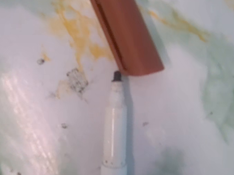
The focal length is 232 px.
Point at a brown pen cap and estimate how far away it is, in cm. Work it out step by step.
Position in the image: (123, 14)
Edges: (99, 22), (137, 6)
Span in pixels = sqrt((137 - 99)^2 + (22 - 6)^2) = 41 px
Actual span ≈ 1.4 cm
Distance = focal length * actual span / span in pixels = 232 * 1.4 / 41 = 7.9 cm
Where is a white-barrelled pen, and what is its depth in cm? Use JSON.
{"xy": [113, 154], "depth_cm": 8.8}
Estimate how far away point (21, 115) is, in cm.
9.3
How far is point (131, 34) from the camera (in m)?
0.078
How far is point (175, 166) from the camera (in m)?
0.093
